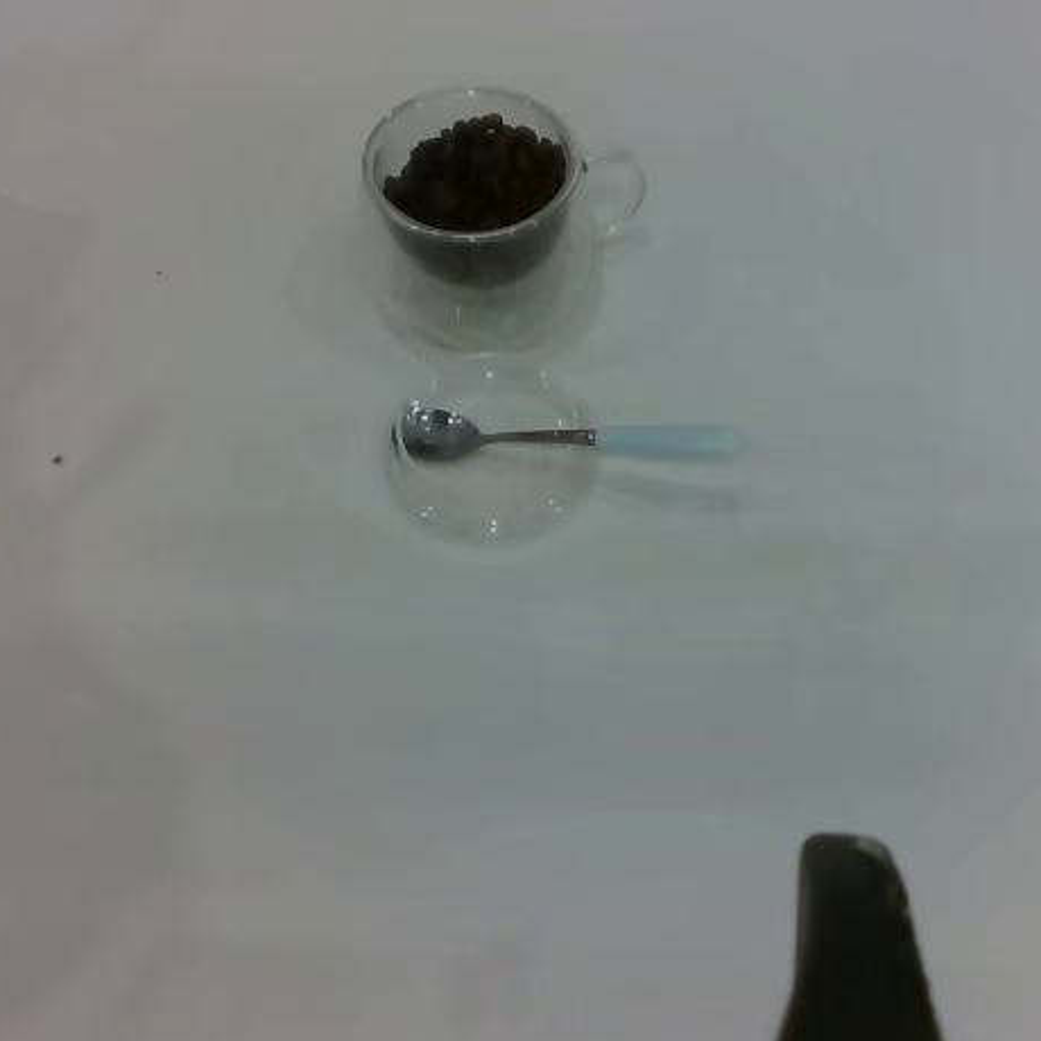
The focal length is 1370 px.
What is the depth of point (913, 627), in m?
0.531
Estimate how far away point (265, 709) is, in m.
0.512
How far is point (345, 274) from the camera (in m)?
0.626
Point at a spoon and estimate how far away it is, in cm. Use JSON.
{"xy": [435, 435], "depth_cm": 56.7}
